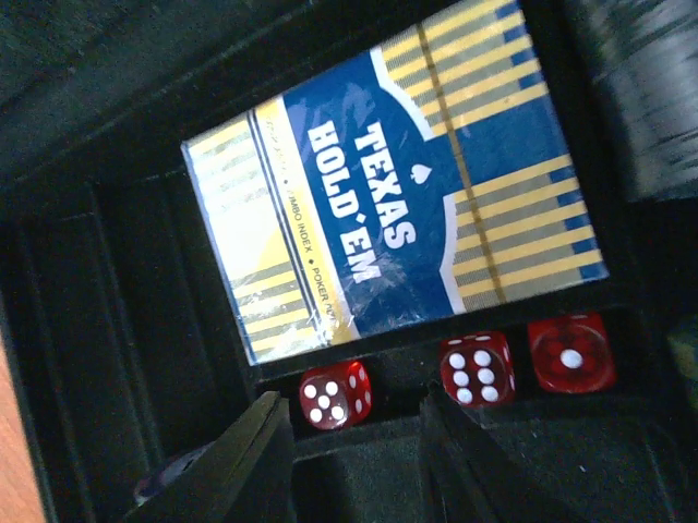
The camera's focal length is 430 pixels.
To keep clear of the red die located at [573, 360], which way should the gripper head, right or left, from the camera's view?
Left.
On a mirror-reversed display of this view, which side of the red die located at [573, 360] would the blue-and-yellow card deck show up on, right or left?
Right.
